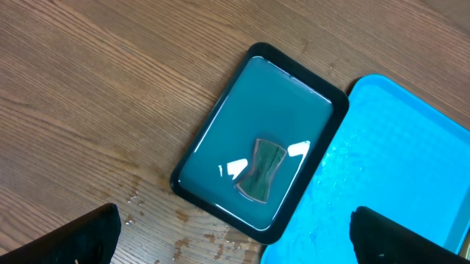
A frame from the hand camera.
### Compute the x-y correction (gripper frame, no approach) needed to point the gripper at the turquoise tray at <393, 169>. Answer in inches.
Right 11.1 inches, then down 6.8 inches

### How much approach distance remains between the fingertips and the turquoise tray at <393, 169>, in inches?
Around 11.0 inches

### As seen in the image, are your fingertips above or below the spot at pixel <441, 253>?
Above

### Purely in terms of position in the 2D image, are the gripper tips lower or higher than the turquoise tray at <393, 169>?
Lower

